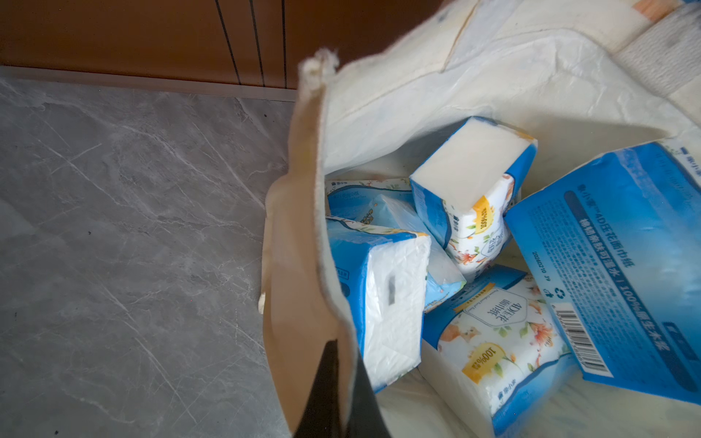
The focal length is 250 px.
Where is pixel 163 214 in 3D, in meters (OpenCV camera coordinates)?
(-0.241, -0.002, 0.325)

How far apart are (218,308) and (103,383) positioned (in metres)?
0.14

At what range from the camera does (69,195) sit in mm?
308

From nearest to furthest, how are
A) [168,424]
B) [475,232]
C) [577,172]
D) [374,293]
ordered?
1. [374,293]
2. [577,172]
3. [475,232]
4. [168,424]

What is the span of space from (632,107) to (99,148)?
533 mm

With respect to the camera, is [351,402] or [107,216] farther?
[107,216]

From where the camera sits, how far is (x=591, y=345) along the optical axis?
18.3 cm

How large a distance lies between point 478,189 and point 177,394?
38.4cm

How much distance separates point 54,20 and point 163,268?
30.1 cm

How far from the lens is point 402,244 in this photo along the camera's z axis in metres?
0.14

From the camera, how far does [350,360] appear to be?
0.07m

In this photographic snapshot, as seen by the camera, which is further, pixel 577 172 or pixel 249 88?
pixel 249 88

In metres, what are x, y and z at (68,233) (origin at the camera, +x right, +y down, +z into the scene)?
(-0.340, 0.020, 0.301)

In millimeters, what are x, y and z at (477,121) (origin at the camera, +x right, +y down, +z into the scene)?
(110, -73, 204)

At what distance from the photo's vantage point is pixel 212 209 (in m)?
0.34

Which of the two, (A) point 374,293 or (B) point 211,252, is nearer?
(A) point 374,293

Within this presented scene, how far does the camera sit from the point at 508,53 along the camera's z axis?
5.54 inches

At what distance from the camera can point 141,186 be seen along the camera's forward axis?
0.33 m

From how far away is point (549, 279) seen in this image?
195 mm

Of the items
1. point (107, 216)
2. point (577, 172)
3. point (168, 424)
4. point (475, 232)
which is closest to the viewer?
point (577, 172)

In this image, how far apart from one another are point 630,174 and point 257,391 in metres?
0.39

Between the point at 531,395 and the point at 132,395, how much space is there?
16.00 inches

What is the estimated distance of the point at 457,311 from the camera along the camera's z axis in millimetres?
225
